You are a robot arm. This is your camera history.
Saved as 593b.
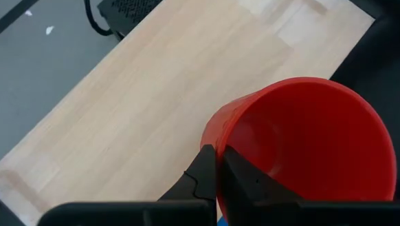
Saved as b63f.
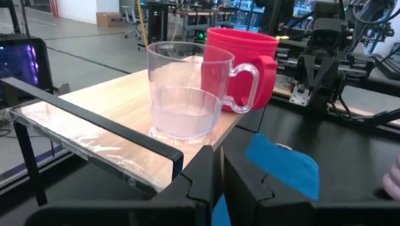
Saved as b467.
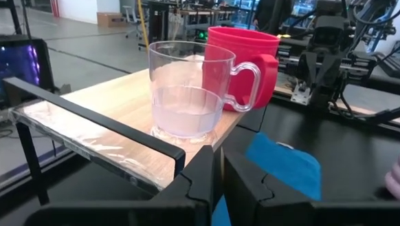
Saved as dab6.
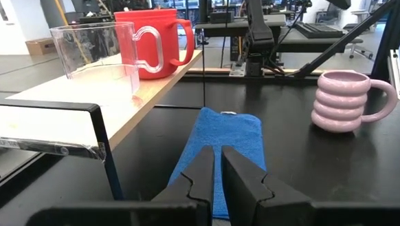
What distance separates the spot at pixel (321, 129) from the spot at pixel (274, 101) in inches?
6.1
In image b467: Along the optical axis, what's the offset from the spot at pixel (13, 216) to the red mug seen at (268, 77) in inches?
-2.6
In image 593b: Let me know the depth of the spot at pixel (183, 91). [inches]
9.1
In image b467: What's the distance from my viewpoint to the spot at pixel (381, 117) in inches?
24.3
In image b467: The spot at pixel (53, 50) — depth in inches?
149.3
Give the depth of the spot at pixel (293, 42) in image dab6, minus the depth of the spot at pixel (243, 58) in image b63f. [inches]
33.7
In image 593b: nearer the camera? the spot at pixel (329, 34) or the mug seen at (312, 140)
mug seen at (312, 140)
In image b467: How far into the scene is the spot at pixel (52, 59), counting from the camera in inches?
133.1
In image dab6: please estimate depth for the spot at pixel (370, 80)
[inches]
16.4
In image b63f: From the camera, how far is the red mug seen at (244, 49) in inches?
9.3
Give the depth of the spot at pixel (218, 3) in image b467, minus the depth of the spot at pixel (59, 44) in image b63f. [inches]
45.7
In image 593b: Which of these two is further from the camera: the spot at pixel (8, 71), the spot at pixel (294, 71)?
spot at pixel (8, 71)
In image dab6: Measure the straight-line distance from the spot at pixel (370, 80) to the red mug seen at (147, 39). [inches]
16.4
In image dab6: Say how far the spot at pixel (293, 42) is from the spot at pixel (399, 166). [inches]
34.4
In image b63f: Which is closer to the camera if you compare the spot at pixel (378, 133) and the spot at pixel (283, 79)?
spot at pixel (378, 133)
